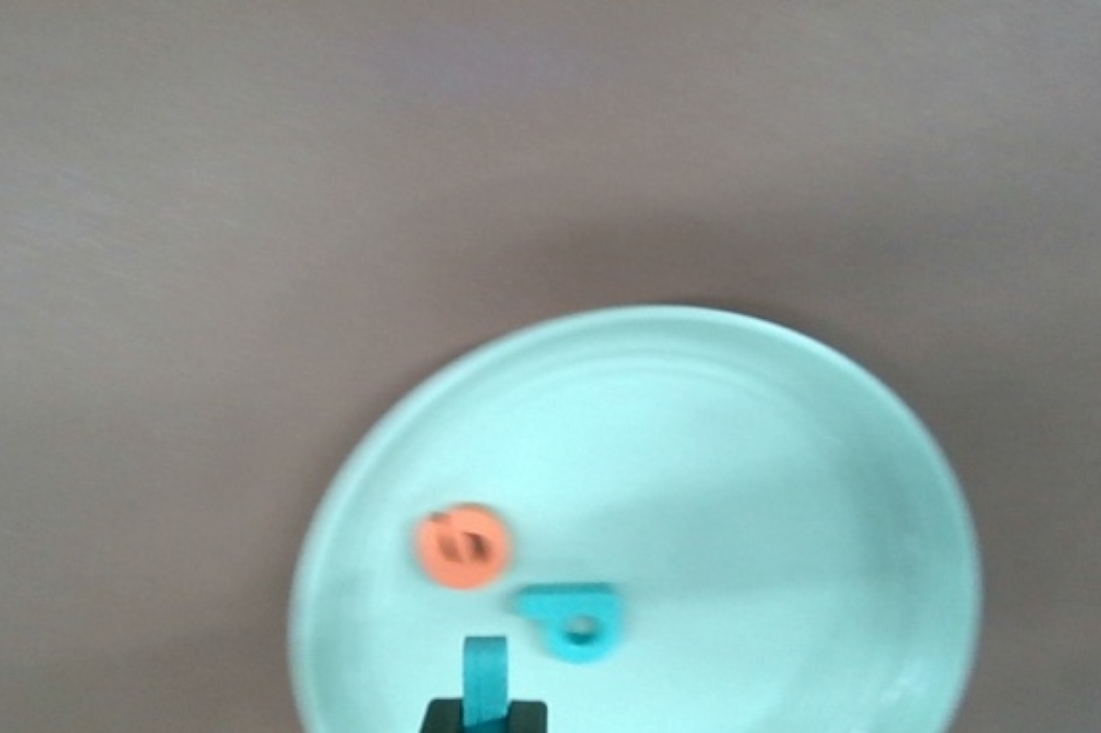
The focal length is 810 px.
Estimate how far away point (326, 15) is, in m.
0.205
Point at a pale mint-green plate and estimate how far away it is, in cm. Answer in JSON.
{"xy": [703, 462], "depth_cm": 23.9}
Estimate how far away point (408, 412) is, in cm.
20.6
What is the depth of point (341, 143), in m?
0.214
